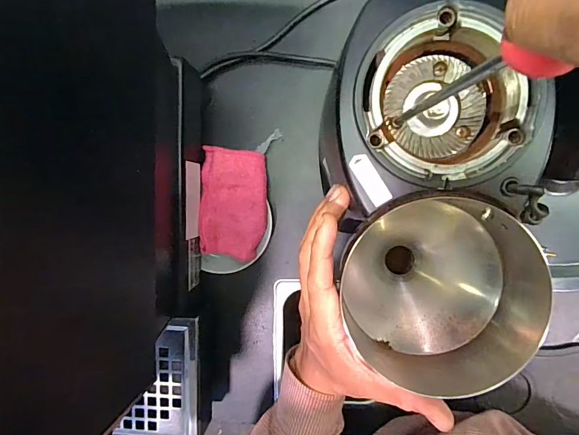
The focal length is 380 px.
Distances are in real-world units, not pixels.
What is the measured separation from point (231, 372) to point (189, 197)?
0.258m

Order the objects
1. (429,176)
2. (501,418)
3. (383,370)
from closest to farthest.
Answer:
(429,176), (383,370), (501,418)

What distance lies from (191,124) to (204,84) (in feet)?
0.213

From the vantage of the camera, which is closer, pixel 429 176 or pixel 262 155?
pixel 429 176

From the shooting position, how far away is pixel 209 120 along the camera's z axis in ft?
1.647

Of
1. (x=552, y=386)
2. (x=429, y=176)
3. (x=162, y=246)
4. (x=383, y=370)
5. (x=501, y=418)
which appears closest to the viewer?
(x=429, y=176)

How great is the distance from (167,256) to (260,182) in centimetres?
15.3

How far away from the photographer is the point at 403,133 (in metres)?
0.249

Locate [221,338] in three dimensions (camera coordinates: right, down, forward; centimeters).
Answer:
(-9.3, 16.7, 52.6)

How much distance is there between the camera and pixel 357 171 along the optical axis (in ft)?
0.752

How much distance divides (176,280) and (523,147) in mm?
351

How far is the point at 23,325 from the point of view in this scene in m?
0.178

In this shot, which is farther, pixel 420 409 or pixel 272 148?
pixel 272 148

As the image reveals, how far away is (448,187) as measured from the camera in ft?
0.719

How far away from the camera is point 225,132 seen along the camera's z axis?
51.7 cm

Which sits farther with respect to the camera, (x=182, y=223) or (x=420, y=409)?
(x=182, y=223)

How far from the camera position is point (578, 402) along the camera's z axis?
19.33 inches

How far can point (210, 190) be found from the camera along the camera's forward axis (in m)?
0.488

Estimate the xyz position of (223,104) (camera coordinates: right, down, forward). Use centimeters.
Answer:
(-8.8, -14.9, 50.6)

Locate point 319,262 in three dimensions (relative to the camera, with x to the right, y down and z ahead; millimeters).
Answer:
(19, 29, 244)

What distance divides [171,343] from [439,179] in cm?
35.9

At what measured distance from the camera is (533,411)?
1.614 ft

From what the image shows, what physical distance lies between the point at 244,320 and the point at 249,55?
1.173 feet
